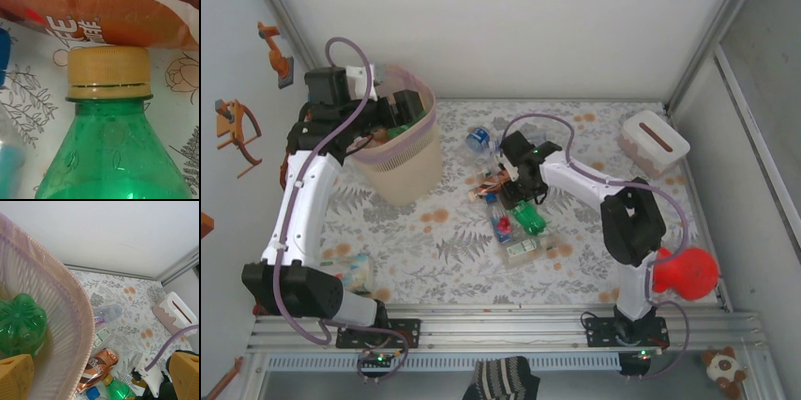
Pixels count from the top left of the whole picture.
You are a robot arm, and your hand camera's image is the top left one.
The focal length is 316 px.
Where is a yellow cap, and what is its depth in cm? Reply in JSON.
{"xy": [109, 70], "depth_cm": 10.3}
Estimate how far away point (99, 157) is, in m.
0.107
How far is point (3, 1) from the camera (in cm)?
10.2
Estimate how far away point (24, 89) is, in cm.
14.9
